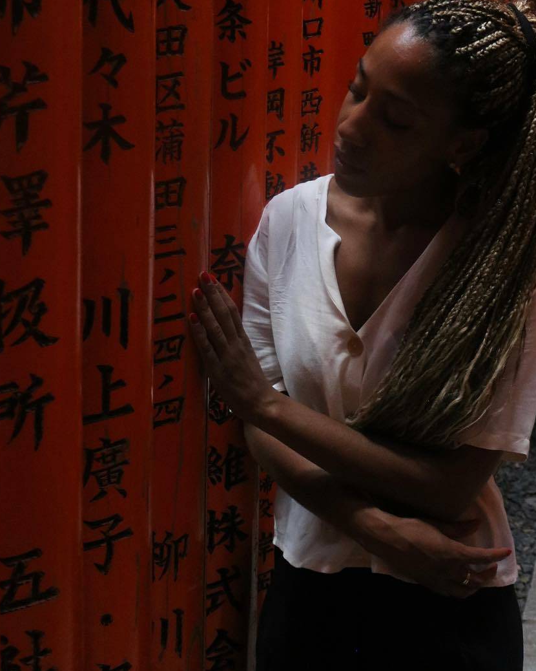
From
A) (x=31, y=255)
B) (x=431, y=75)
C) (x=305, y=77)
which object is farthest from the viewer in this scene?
(x=305, y=77)

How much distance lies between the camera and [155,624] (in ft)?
6.81

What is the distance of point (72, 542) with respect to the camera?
1708 millimetres

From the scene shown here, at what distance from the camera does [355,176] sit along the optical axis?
6.28 ft

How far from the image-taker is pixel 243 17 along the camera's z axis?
2.10 metres

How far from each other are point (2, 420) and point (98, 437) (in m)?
0.24

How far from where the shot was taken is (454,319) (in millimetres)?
1926

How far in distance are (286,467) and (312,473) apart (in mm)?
48

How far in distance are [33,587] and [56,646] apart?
4.1 inches

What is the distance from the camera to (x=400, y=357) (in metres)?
1.96

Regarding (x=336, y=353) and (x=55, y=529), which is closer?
(x=55, y=529)

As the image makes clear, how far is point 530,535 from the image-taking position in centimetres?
534

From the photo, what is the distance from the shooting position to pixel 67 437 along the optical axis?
1659 millimetres

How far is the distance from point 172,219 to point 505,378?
0.61 meters

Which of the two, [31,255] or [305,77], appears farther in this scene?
[305,77]

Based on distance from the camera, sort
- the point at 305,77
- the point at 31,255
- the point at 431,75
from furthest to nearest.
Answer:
the point at 305,77 > the point at 431,75 > the point at 31,255

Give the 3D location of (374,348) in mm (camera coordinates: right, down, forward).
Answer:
(182, 22, 2007)

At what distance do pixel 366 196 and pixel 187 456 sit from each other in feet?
1.81

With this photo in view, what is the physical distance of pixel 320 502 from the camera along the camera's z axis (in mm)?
2045

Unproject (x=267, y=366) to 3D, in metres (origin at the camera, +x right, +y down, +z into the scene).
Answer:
(0.00, 0.06, 2.09)

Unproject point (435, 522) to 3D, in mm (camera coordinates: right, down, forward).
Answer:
(285, 318, 2013)

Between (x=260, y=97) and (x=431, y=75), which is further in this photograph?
(x=260, y=97)

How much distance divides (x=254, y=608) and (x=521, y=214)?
3.27 feet
